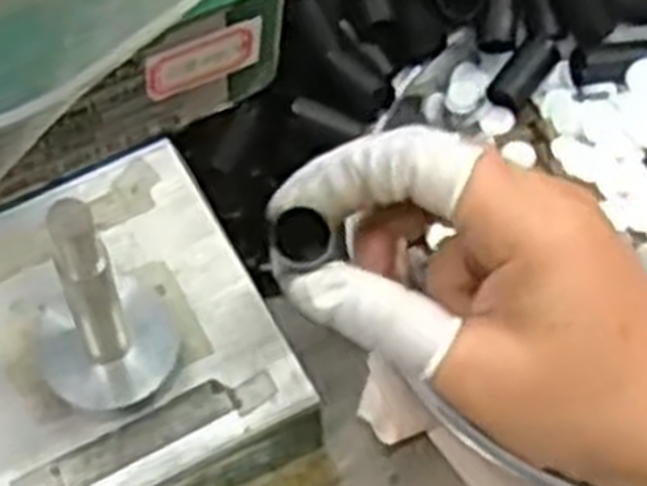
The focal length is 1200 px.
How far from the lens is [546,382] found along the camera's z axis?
0.311m

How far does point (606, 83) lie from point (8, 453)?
26.7 centimetres

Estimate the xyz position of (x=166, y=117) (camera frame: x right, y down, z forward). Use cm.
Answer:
(-3.2, -2.6, 24.5)

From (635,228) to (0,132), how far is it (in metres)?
0.295

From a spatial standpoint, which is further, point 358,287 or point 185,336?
point 185,336

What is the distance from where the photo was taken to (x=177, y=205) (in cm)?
44.5

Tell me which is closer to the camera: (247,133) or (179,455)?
(179,455)

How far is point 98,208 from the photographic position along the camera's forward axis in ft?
1.462

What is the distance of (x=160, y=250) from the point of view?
43.7cm

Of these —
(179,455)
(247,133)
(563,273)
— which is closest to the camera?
(563,273)

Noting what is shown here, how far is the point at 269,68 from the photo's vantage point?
247 millimetres

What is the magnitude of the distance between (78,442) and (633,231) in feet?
0.696

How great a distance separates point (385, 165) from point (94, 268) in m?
0.096

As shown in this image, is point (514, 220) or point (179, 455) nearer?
point (514, 220)

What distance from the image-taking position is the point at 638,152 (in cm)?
45.7

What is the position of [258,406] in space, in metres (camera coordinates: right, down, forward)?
(-0.022, 0.056, 0.408)

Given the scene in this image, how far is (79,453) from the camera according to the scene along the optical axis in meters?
0.398

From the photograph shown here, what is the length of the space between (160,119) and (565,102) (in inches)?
10.38

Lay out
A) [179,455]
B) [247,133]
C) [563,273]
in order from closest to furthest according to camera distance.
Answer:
1. [563,273]
2. [179,455]
3. [247,133]

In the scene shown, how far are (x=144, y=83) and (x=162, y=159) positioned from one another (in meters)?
0.226

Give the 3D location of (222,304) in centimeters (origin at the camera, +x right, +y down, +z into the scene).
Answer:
(-3.6, 2.2, 42.7)

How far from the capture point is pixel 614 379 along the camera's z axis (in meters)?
0.309

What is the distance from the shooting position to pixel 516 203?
0.310 meters
